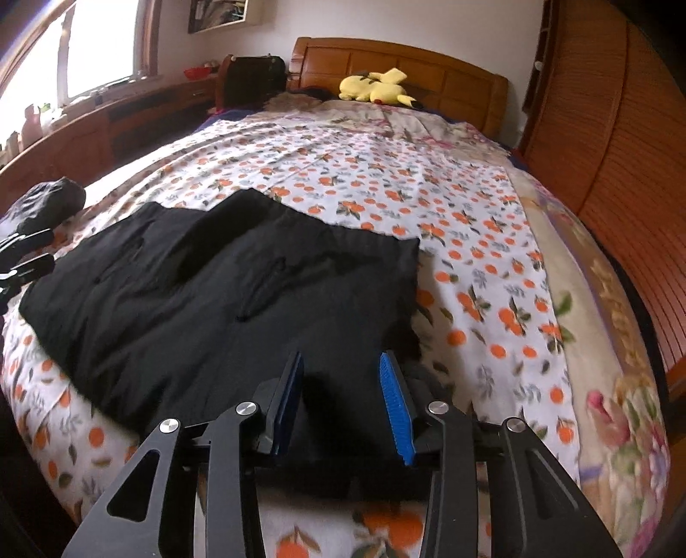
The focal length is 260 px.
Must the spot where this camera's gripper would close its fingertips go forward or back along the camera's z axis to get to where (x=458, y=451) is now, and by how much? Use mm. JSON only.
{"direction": "back", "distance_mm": 74}

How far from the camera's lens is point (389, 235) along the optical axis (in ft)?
1.14

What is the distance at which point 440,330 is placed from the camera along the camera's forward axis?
0.878ft

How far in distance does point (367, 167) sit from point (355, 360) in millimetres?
534

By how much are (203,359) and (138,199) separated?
1.494 feet

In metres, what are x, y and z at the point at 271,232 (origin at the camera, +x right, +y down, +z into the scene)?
(-0.087, -0.072, 0.304)

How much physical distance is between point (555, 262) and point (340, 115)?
121.1cm

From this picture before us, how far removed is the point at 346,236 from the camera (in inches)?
13.73

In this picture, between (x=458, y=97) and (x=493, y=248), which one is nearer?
(x=493, y=248)

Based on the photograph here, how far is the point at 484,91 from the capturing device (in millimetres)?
1166

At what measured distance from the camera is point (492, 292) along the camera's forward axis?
32.2cm

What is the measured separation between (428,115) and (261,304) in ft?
4.83

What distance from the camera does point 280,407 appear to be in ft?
0.28

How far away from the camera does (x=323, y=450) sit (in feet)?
0.37

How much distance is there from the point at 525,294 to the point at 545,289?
48mm

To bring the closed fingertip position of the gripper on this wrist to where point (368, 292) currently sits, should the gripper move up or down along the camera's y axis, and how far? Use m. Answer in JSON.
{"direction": "up", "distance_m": 0.037}

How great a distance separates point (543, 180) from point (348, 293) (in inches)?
49.84

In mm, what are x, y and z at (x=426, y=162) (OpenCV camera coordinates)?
(245, -379, 678)

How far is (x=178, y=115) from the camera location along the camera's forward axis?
110.1 cm

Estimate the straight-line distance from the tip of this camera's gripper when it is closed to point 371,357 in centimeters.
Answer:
6.6

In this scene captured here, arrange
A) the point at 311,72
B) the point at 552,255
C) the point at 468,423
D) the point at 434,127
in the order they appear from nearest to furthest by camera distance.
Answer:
the point at 468,423, the point at 552,255, the point at 434,127, the point at 311,72

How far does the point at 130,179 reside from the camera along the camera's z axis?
1.451 ft

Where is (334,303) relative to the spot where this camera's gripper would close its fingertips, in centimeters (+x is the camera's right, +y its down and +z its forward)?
(-0.9, -2.6, 11.3)

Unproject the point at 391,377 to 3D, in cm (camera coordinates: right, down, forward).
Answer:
(2.1, 3.6, 10.7)

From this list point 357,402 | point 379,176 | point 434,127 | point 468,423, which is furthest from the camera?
point 434,127

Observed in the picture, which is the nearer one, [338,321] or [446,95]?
[338,321]

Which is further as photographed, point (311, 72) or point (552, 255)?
point (311, 72)
